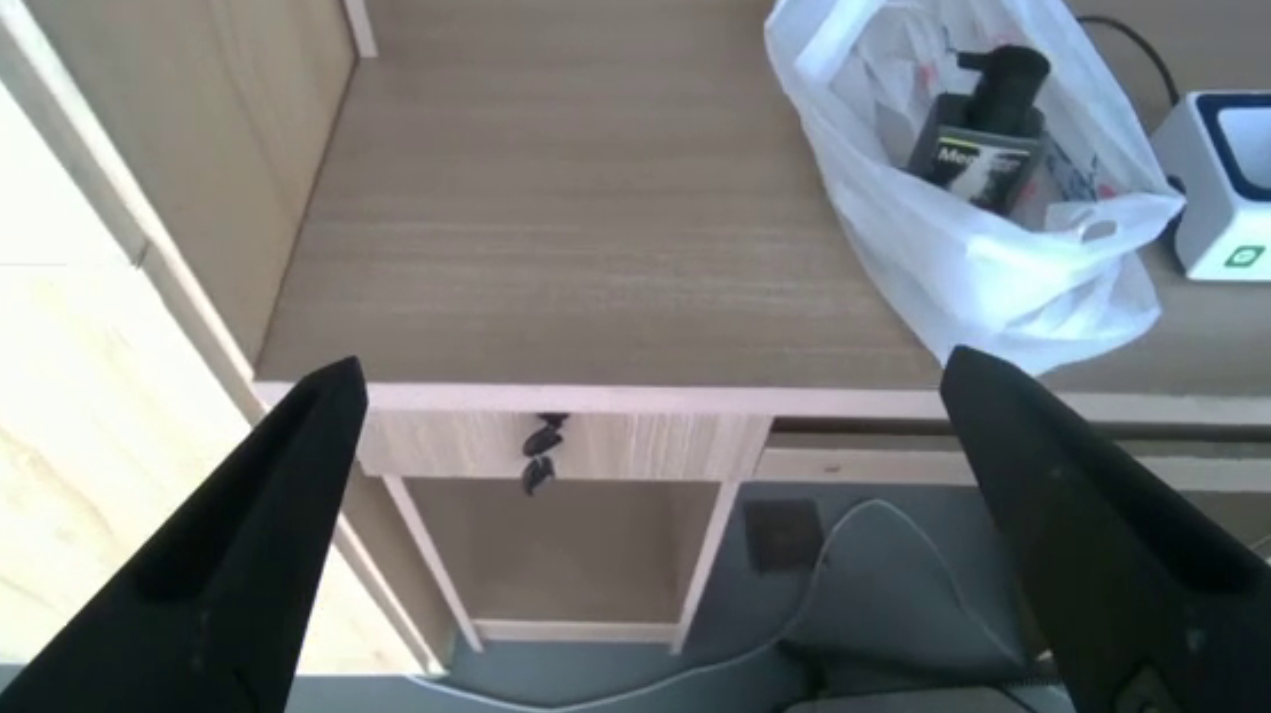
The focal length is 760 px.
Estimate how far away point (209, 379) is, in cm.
41.1
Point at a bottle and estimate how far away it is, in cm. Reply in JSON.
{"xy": [980, 143], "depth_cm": 41.3}
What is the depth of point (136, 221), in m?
0.337
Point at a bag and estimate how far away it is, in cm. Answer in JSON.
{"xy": [1026, 285], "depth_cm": 37.0}
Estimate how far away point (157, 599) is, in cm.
8.1
